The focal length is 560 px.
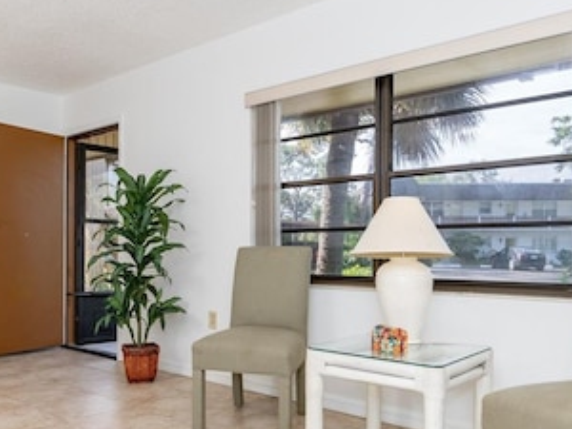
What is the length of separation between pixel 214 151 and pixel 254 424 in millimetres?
1920

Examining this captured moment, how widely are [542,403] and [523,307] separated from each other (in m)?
1.04

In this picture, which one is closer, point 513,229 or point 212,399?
point 513,229

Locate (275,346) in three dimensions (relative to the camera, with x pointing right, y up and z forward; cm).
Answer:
(-6, -66, 277)

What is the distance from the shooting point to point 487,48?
2905 mm

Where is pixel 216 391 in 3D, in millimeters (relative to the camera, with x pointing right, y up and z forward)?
(-479, -1201, 3707)

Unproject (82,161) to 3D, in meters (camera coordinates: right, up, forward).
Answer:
(-2.02, 0.52, 5.44)

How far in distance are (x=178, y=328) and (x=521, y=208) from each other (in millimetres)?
2512

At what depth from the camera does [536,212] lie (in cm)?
285

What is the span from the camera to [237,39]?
156 inches

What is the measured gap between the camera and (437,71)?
3.18 metres

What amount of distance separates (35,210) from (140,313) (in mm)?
1714

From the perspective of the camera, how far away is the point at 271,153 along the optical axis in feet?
12.3

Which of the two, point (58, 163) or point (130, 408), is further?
point (58, 163)

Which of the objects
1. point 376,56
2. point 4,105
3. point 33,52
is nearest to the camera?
point 376,56

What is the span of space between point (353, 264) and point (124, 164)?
2224mm

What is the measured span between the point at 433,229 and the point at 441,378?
69cm

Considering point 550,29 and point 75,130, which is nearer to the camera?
point 550,29

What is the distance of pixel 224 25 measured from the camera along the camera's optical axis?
3835 mm

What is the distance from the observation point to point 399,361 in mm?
2259

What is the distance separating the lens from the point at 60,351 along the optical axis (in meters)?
4.92

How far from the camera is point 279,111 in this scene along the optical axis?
3758 millimetres

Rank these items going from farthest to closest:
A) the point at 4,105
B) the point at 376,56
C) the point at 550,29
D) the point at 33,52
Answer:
1. the point at 4,105
2. the point at 33,52
3. the point at 376,56
4. the point at 550,29
